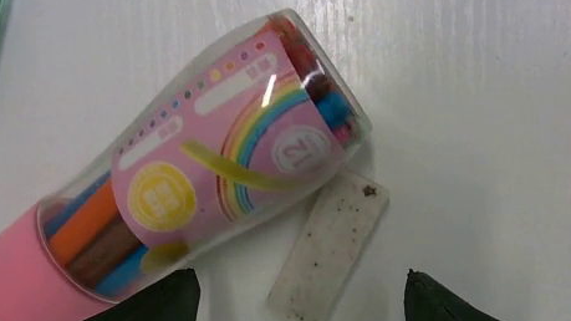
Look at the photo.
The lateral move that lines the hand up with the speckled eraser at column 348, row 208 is seventeen millimetres right.
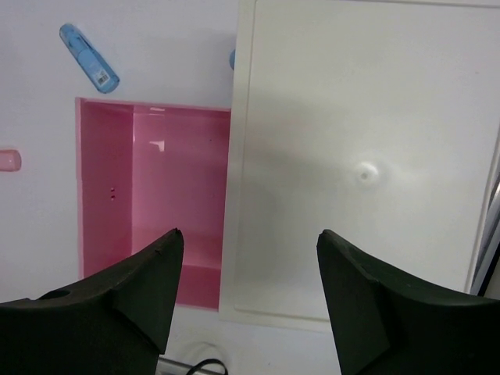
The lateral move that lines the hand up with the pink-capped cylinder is two hundred ninety-six millimetres left.
